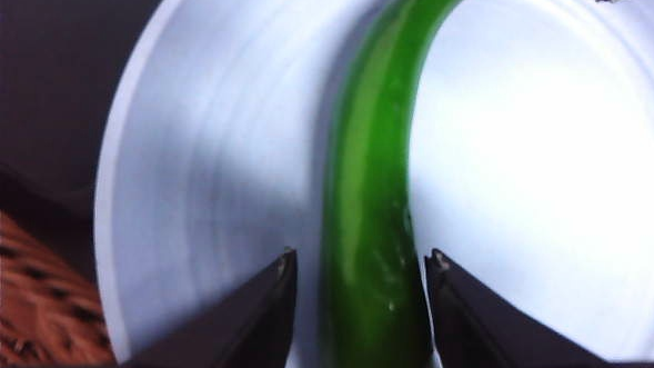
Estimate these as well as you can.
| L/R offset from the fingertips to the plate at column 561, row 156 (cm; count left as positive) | -7 |
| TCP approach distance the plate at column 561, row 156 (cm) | 6 |
